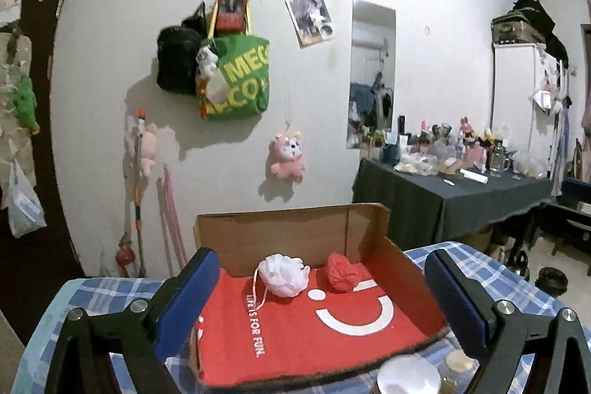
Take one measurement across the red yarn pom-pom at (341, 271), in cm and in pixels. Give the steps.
True size ≈ 5.3 cm
Edges: (331, 285), (349, 262)
Apparent size = √((349 - 331)² + (285 - 262)²) = 29 px
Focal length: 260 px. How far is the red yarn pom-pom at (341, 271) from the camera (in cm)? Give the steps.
Depth = focal length × true size / apparent size = 260 × 5.3 / 29 = 47.5 cm
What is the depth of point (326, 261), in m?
0.513
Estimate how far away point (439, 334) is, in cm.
29.6
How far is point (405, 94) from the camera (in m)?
1.477
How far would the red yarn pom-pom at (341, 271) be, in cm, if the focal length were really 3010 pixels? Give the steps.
Depth = focal length × true size / apparent size = 3010 × 5.3 / 29 = 550.1 cm
